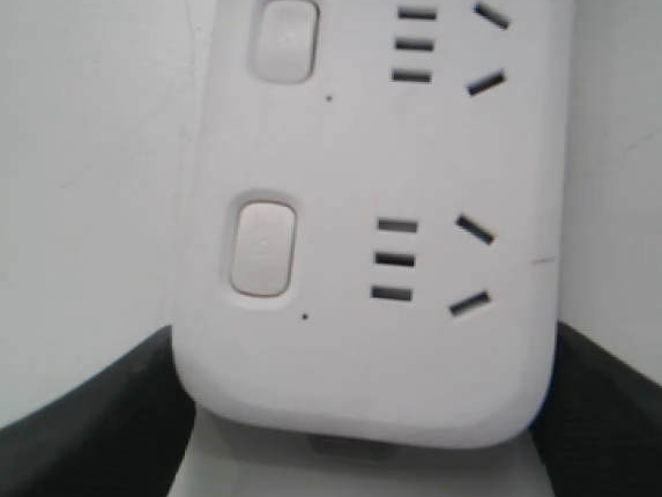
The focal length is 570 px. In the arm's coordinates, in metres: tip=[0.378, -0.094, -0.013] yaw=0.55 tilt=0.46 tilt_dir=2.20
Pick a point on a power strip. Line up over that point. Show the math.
Power strip: pixel (372, 366)
Where the gripper would land: (366, 388)
Gap right in the image ≈ 0.002 m
Gap up in the image ≈ 0.008 m
Image right, in the arm's axes = (cos(yaw), sin(yaw)) = (cos(0.55), sin(0.55)) = (0.853, 0.523)
Image up, in the arm's axes = (-sin(yaw), cos(yaw)) = (-0.523, 0.853)
Move = gap right × image right + gap up × image up = 0.002 × (0.853, 0.523) + 0.008 × (-0.523, 0.853) = (-0.002, 0.008) m
Target = tip + move = (0.378, -0.094) + (-0.002, 0.008) = (0.376, -0.086) m
Distance to move = √((-0.002)² + 0.008²) = 0.008 m
Lined up before the move (within 0.02 m)? 0.008 < 0.02, so yes
